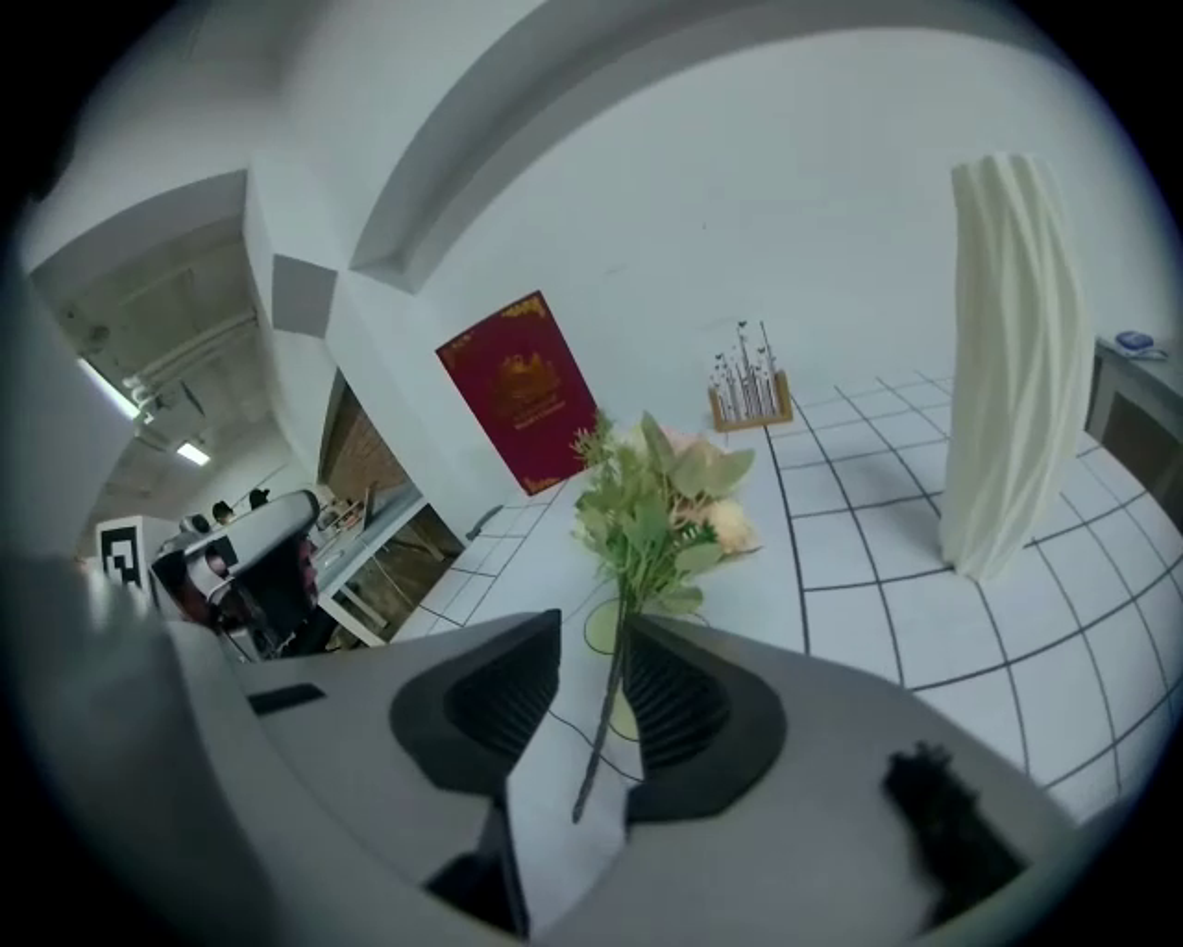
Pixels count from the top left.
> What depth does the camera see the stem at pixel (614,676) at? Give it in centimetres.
About 15.6 centimetres.
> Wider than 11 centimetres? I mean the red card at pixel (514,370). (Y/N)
Y
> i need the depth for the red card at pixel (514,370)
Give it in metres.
0.378 metres.
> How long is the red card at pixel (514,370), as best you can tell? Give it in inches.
Approximately 10.5 inches.
